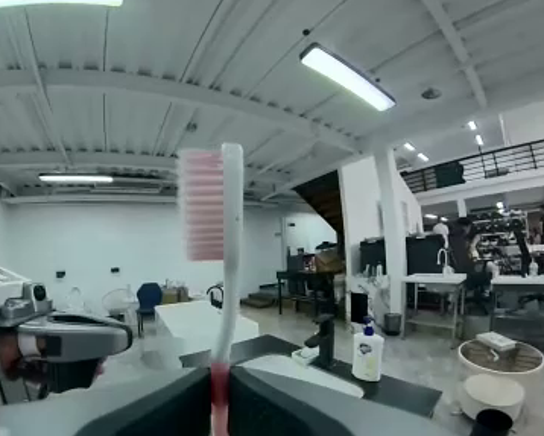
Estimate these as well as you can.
Distance from the spot at (192,284) to the spot at (136,336)? Report lengths in meters. Digits only. Answer: 2.00
Based on this photo, what's the distance between the spot at (167,94) and the spot at (376,122)? Report lengths in meters. Digits only. Answer: 2.77
Straight-line distance, the spot at (211,327) to the spot at (333,148)? Report lengths in meters. Digits only. Answer: 3.55
Report the depth value at the spot at (192,284). Report lengths in meters. Digits only. Answer: 4.81
